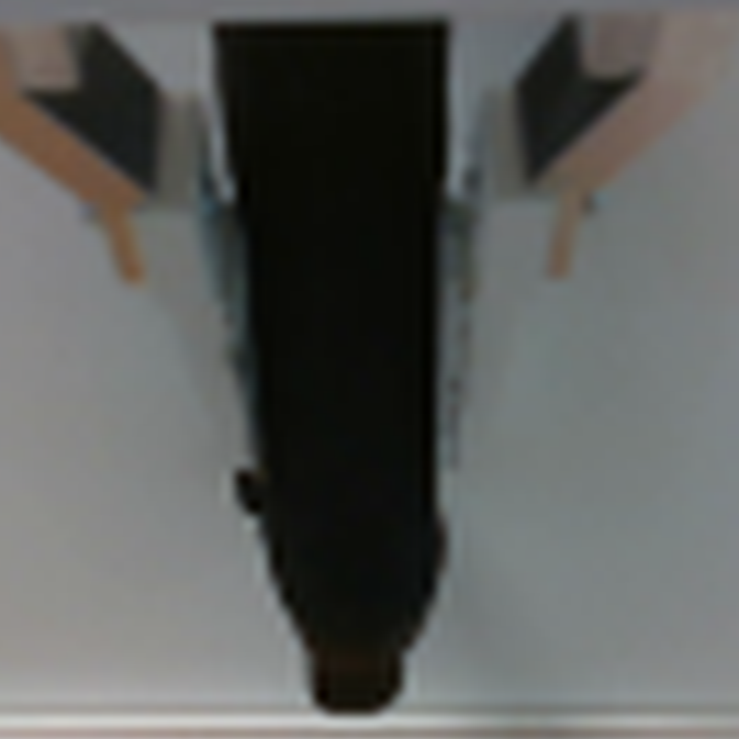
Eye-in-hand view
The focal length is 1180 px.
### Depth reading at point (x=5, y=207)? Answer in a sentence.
The range from the camera to point (x=5, y=207) is 291 millimeters.

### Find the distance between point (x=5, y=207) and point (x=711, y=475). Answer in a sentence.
The distance from point (x=5, y=207) to point (x=711, y=475) is 205 millimeters.

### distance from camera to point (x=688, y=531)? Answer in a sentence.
Seen from the camera, point (x=688, y=531) lies at a depth of 351 millimeters.

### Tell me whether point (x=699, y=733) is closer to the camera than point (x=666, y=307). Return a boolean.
False

